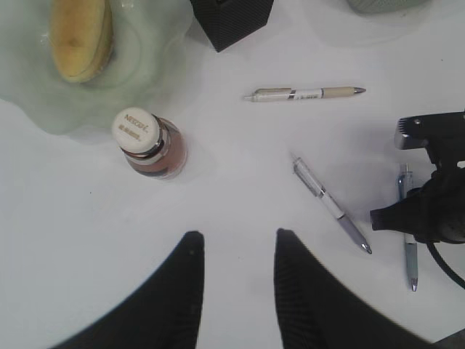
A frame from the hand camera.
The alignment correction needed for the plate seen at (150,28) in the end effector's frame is 4 in left and 3 in up.
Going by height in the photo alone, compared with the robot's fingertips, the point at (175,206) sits higher.
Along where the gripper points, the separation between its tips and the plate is 14 in.
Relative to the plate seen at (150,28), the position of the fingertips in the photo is lower.
